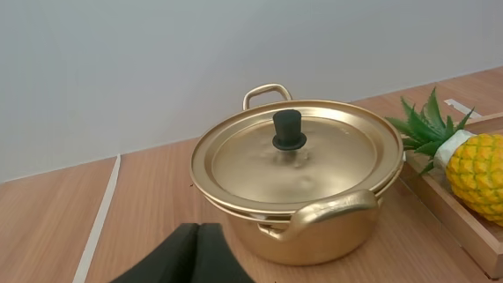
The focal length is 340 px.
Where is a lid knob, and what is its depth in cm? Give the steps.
Pixel: (288, 130)
Opposite edges: (289, 109), (289, 150)
Size in pixels = 150 - 109 = 41 px
Real size ~ 3.2 cm
Distance from the camera = focal length * real size / size in pixels = 340 * 3.2 / 41 = 26.5 cm
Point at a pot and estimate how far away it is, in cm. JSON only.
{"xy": [301, 197], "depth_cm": 23.3}
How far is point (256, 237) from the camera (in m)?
0.254
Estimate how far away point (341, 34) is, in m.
0.449
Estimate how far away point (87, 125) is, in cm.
47.8
